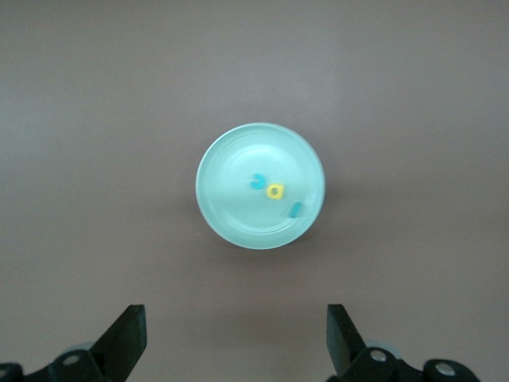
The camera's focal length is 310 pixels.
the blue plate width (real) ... 19.9 cm
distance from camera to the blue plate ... 49.2 cm
